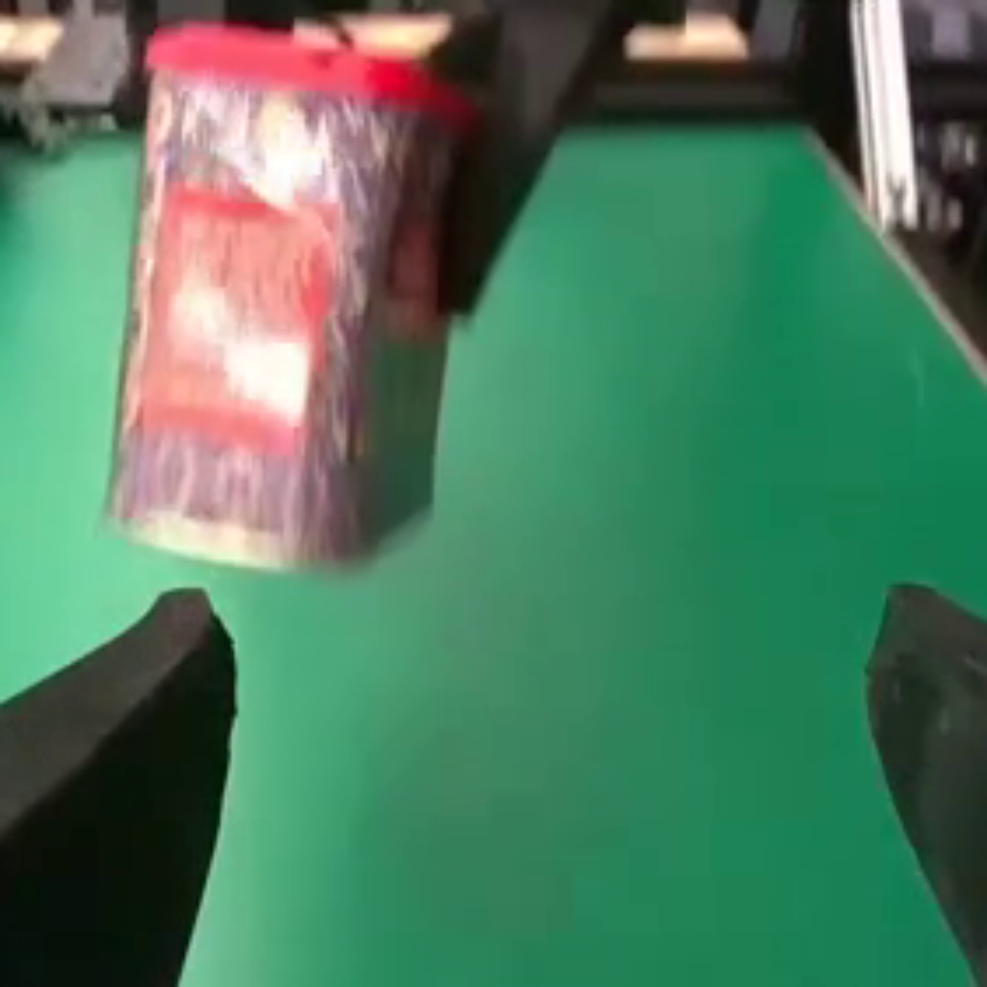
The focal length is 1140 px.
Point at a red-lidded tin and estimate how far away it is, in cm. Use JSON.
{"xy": [288, 348], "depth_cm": 18.0}
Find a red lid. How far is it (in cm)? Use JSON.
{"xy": [243, 54], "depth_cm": 17.4}
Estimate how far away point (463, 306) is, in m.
0.214
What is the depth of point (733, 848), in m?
0.299
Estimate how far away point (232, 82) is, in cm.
17.5
